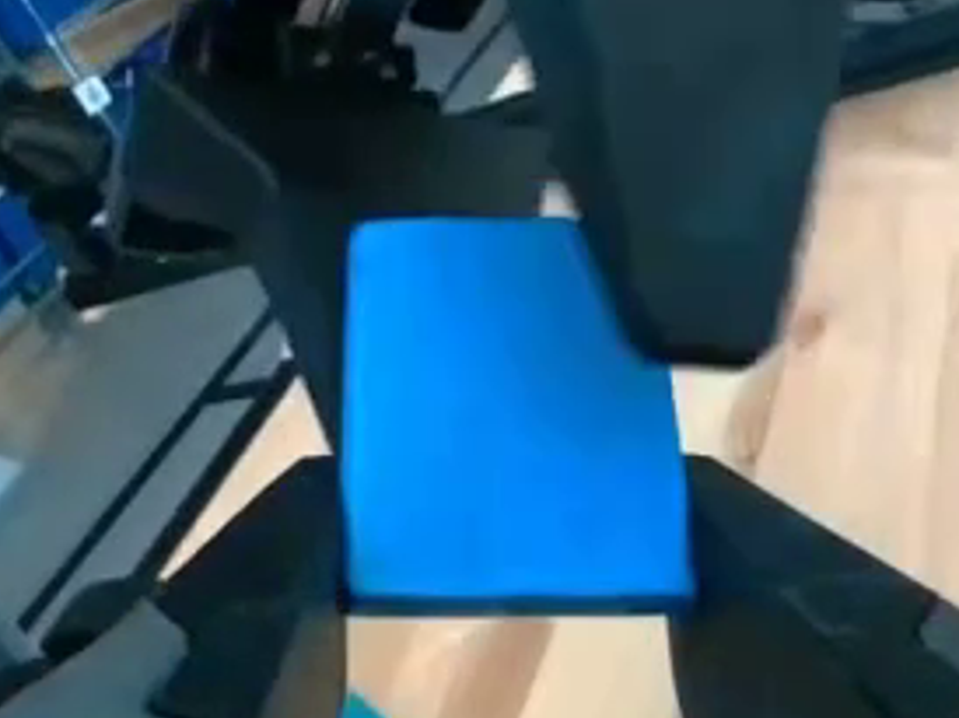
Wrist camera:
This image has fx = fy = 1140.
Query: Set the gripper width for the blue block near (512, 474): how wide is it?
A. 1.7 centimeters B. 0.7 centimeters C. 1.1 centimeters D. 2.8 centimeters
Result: D
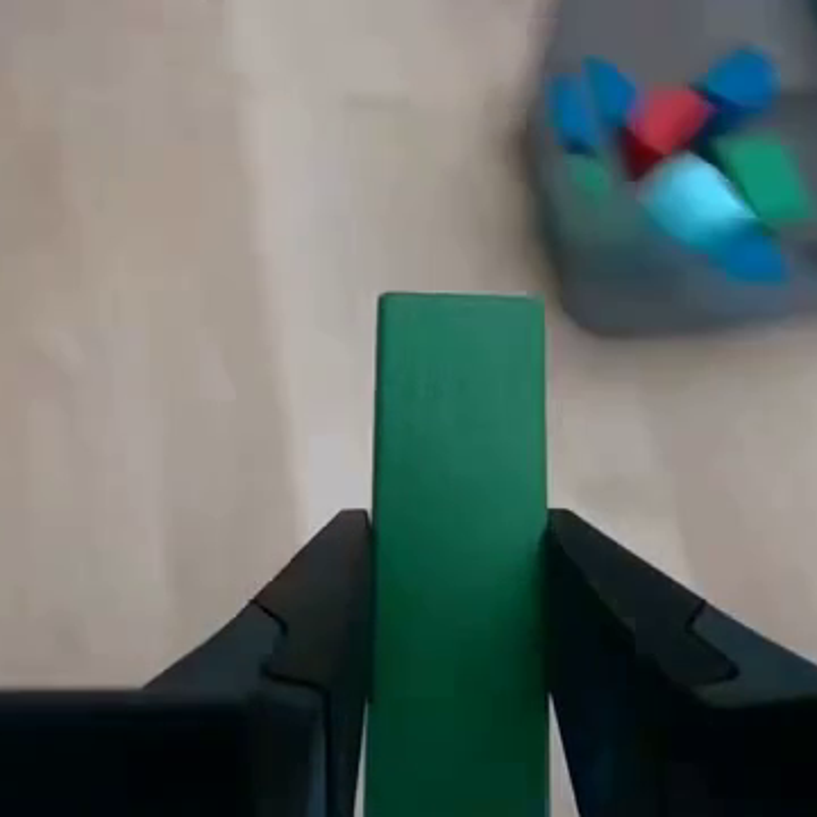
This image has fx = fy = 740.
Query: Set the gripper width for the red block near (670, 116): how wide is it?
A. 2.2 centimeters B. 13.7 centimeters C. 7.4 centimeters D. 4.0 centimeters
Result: A
